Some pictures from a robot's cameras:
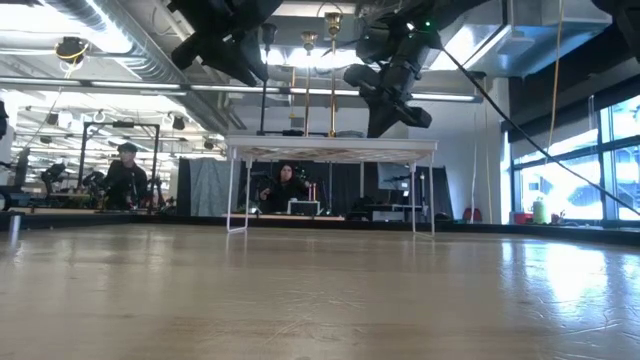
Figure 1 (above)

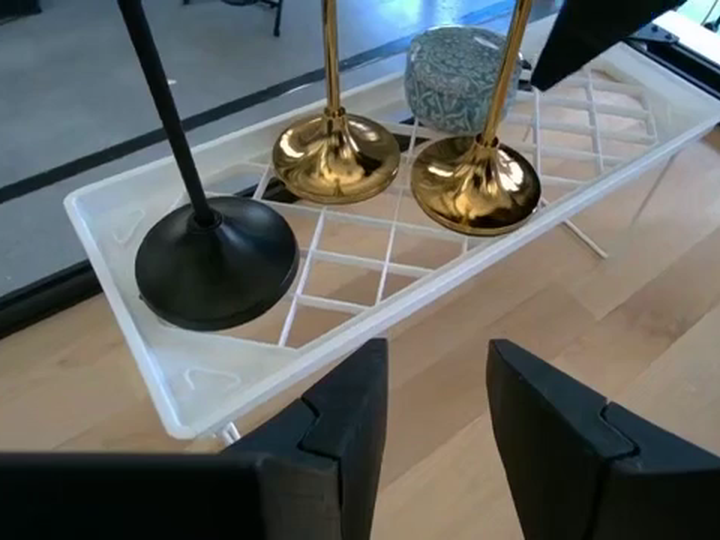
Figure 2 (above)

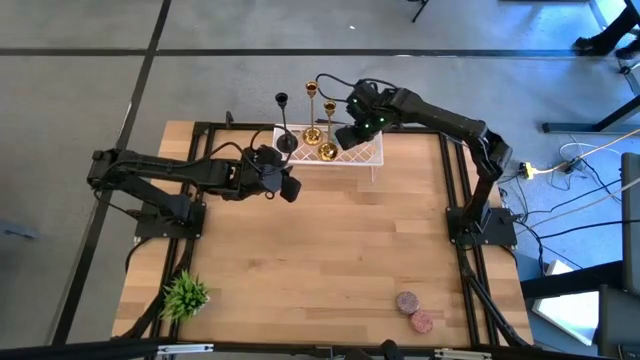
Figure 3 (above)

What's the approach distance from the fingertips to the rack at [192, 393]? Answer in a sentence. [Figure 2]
The forward distance from the fingertips along the tool axis to the rack at [192, 393] is 2.2 inches.
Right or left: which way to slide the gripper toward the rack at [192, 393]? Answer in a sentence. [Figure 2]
In the photo, the rack at [192, 393] is found to the left of the gripper.
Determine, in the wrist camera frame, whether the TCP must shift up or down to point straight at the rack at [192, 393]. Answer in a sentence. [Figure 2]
In the gripper's camera frame, the direction toward the rack at [192, 393] is down.
